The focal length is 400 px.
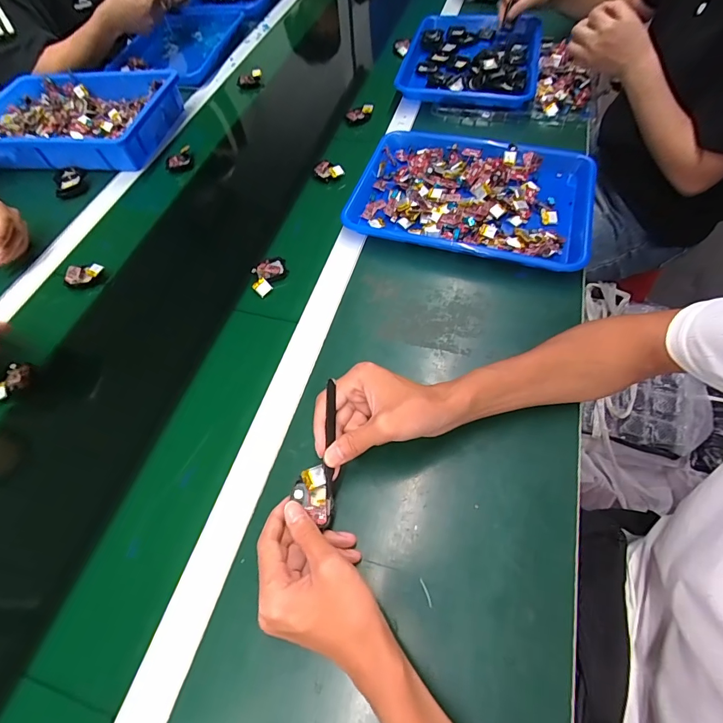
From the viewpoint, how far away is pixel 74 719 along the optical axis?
327 millimetres

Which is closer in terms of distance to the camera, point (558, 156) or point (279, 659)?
point (279, 659)

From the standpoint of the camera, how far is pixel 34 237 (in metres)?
0.645

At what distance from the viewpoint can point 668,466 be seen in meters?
0.690

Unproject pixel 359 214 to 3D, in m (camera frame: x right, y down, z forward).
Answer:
(-0.003, -0.220, 0.603)

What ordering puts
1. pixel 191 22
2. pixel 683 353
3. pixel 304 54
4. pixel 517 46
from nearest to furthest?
pixel 683 353, pixel 517 46, pixel 191 22, pixel 304 54

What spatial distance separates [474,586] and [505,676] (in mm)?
64

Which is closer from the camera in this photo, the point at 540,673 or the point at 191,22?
the point at 540,673

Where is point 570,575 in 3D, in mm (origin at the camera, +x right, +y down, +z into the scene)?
(180, 185, 349)

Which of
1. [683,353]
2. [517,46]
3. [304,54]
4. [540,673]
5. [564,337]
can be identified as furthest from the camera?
[304,54]

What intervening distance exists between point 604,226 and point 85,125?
1.042 metres

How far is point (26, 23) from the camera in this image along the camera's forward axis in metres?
0.834

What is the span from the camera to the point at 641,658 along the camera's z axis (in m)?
0.379

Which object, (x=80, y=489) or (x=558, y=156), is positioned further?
(x=80, y=489)

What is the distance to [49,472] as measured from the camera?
30.02 inches

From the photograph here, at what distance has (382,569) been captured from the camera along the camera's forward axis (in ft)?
1.190

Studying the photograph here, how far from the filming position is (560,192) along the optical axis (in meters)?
0.626

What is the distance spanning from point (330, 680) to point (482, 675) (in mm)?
120

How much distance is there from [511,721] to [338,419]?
10.42 inches

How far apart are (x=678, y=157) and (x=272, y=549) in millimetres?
836

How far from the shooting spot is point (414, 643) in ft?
1.095

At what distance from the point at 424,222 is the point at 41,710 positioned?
25.56 inches

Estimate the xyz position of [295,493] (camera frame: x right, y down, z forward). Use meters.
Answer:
(-0.060, 0.119, 0.364)
